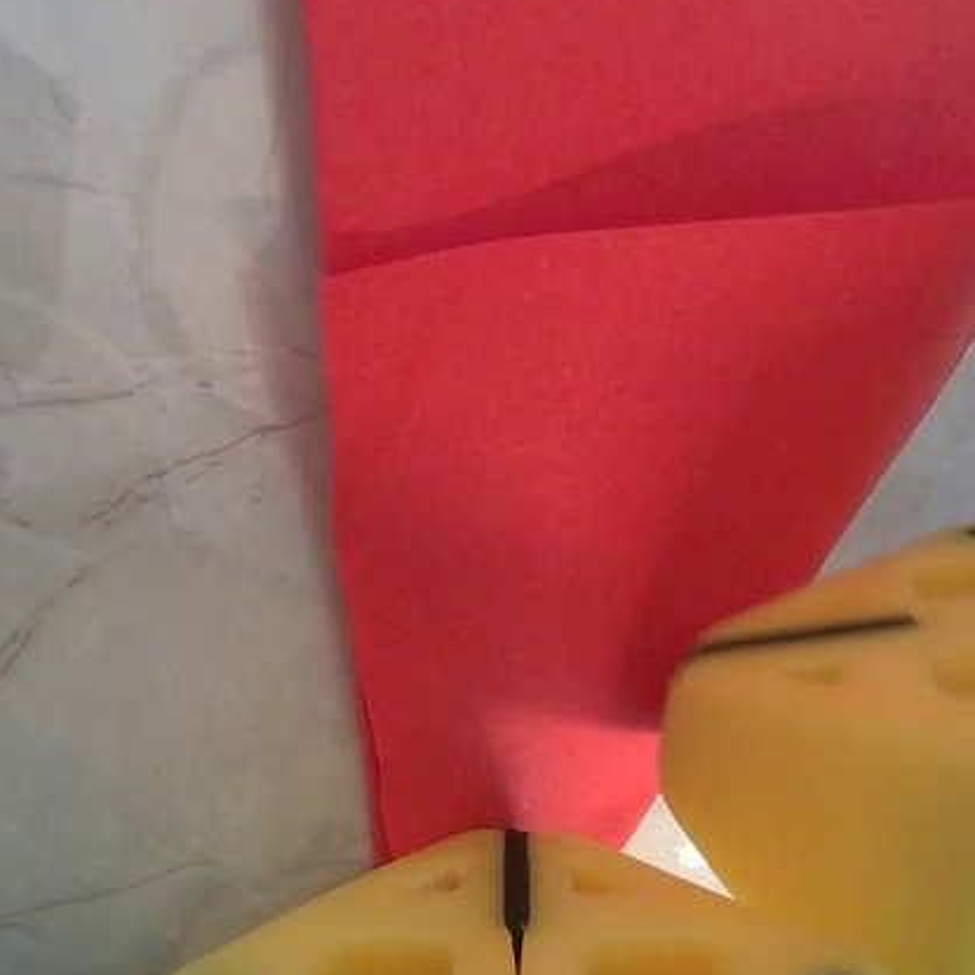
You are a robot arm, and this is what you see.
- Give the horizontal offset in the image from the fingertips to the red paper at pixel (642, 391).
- Right: 1.1 cm.
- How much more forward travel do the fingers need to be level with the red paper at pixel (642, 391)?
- 1.3 cm.
